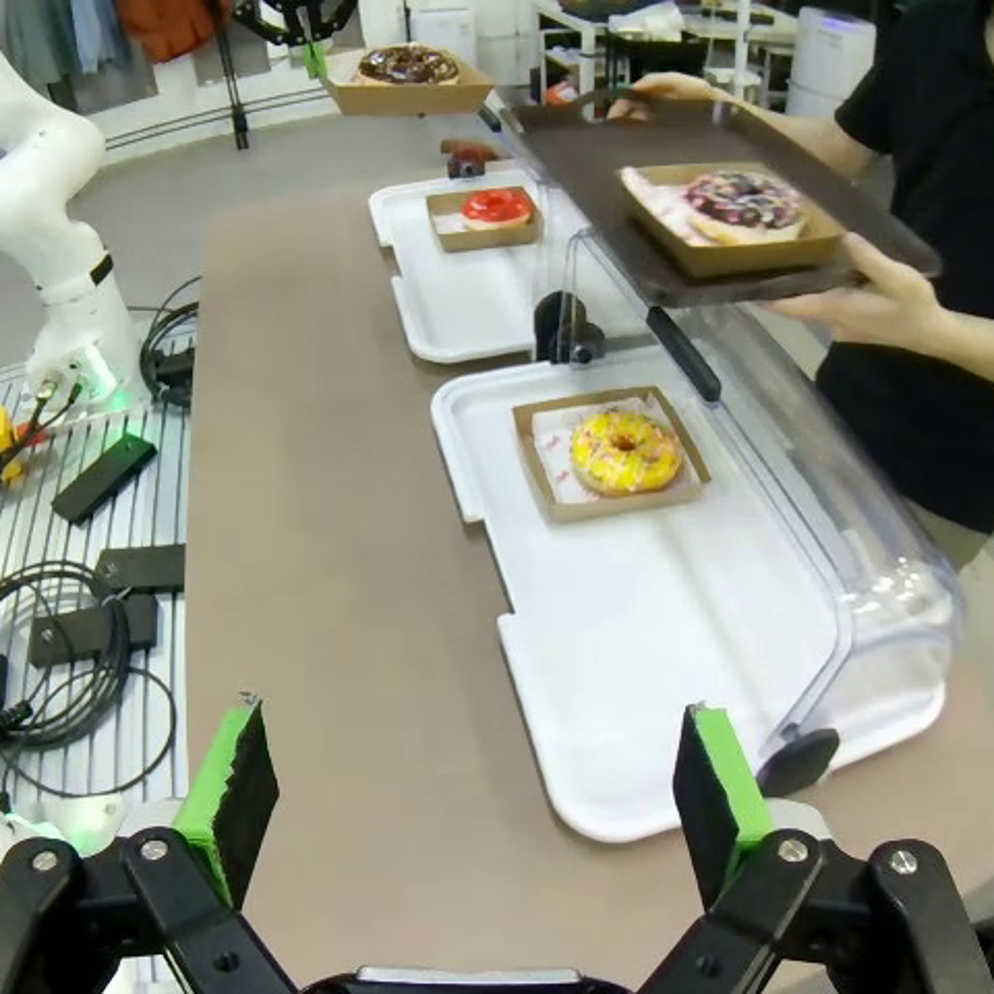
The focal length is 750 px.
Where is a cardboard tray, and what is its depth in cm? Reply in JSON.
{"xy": [678, 491], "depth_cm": 60.2}
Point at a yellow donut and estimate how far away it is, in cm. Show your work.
Pixel: (624, 454)
Edges: (572, 453), (680, 453)
Span in the image = 680 - 572 = 108 px
True span ≈ 9.3 cm
Depth = focal length × true span / span in the image = 750 × 9.3 / 108 = 64.6 cm
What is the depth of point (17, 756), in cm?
65.2
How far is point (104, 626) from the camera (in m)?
0.739
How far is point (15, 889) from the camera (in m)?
0.082
